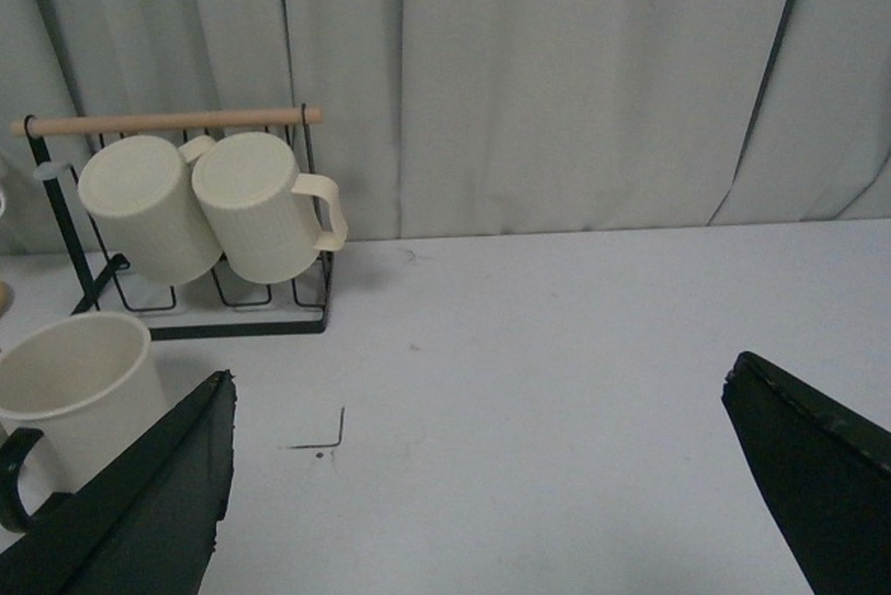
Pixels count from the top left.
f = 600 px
Before grasping the small white mug seen at (79,382), what lateral and vertical alignment move is needed?
1: left: 0.24 metres, down: 0.23 metres 2: left: 0.24 metres, up: 0.23 metres 3: right: 0.24 metres, down: 0.23 metres 4: right: 0.24 metres, up: 0.23 metres
1

